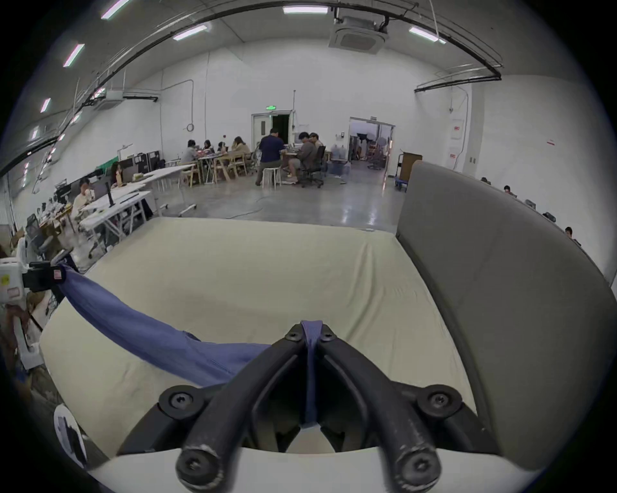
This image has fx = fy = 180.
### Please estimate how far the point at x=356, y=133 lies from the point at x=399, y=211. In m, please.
4.38 m

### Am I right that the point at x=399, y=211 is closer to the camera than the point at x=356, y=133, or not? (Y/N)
Y

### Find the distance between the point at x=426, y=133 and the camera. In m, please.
5.28 m

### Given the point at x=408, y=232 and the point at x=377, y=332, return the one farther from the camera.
the point at x=408, y=232

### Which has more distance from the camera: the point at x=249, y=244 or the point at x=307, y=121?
the point at x=307, y=121

